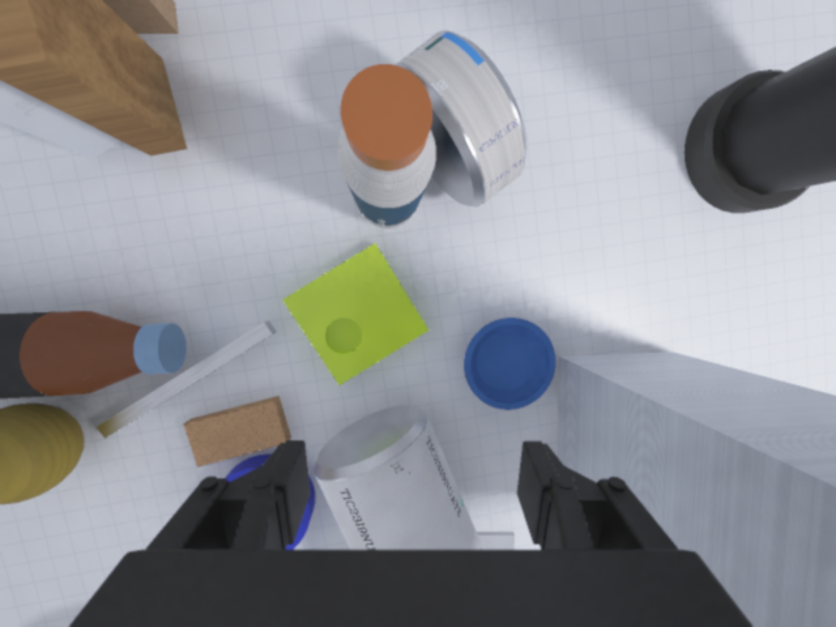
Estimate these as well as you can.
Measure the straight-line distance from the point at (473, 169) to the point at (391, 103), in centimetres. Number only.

7

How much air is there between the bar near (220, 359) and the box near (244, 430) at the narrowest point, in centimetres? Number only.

2

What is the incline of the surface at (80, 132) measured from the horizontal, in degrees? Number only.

90

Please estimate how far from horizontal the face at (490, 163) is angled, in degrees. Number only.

44

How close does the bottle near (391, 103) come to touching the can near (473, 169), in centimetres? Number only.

1

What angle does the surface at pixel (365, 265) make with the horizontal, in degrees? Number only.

0

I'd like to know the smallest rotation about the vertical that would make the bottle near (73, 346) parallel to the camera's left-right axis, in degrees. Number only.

2

